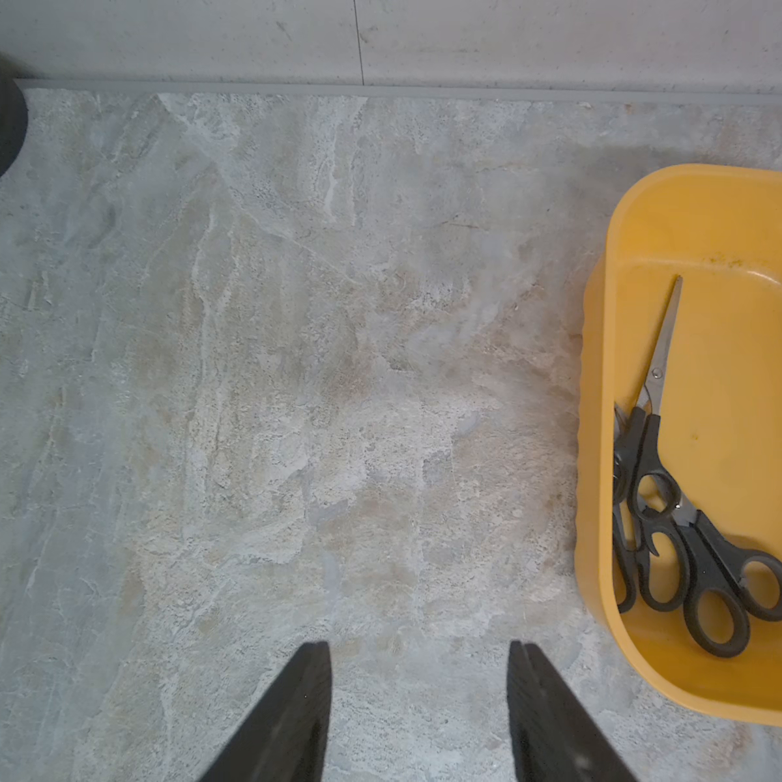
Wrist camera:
Input: left or right of the jaws: the long scissors near (715, 563)
Output: Right
Input: From the fingertips, how far forward (along the gripper axis) is the long scissors near (715, 563)?
Output: ~0.117 m
